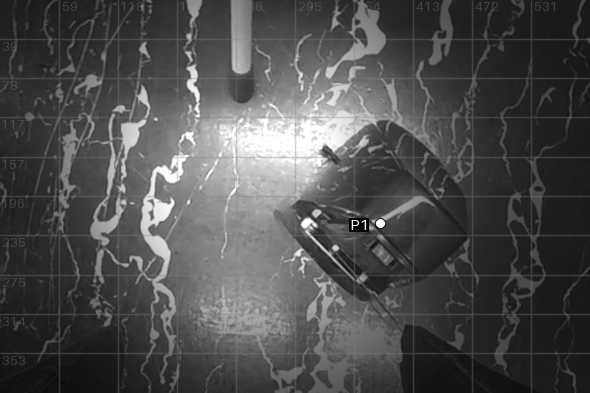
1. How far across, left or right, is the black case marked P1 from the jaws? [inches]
2.2 inches right to line up with the black case marked P1.
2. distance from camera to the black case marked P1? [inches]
Close to 10.1 inches.
